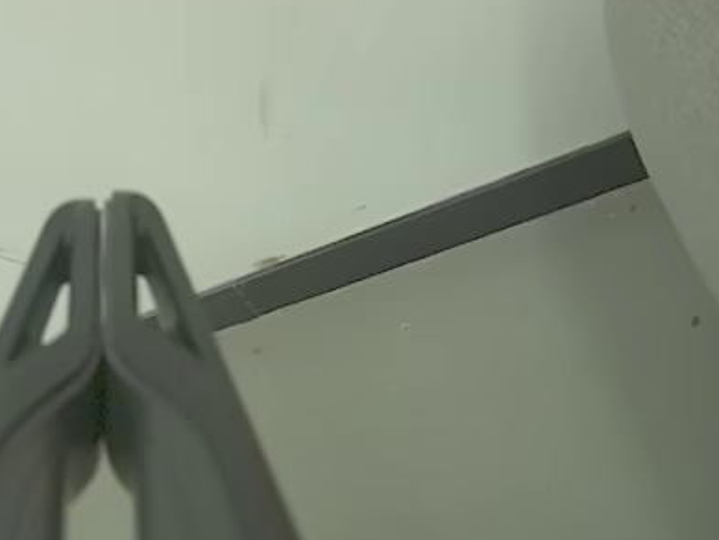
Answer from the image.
What's the distance from my viewpoint to the spot at pixel (642,41)?
Around 16.5 inches.

which is nearer, the spot at pixel (344,213) or the spot at pixel (705,398)
The spot at pixel (705,398).

distance camera the spot at pixel (342,344)
Around 29.0 inches.

please estimate depth for the spot at pixel (346,387)
Around 27.9 inches.

Measure how far the spot at pixel (346,387) and the spot at pixel (139,87) are from each other.
Around 10.5 inches.

What is the distance between the camera and the spot at pixel (440,21)?
Around 23.6 inches.

